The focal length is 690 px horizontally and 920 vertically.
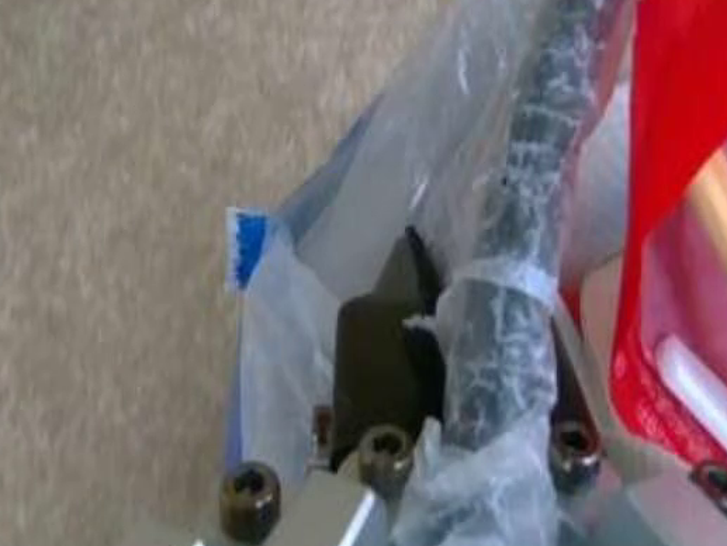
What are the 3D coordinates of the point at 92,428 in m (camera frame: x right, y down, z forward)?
(-0.147, 0.064, 0.375)

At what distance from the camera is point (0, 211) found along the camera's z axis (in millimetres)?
405

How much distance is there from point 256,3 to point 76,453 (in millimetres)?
255

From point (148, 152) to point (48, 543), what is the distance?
0.182 meters

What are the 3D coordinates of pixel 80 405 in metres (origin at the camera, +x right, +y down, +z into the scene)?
(-0.154, 0.055, 0.377)

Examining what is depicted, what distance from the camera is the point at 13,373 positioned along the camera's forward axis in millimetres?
376

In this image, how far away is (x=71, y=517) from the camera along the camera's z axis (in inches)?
14.10

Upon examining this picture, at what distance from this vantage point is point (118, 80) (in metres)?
0.445

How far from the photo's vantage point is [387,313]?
12.9cm

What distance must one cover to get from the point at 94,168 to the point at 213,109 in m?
0.079

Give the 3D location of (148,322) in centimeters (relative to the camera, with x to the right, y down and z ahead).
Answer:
(-12.4, 2.2, 39.8)

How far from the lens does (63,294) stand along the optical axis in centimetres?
39.5

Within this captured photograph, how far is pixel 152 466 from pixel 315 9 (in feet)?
0.855

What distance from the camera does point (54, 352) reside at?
384 mm

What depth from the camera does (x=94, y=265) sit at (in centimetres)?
40.4

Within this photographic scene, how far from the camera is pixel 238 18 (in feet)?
1.562
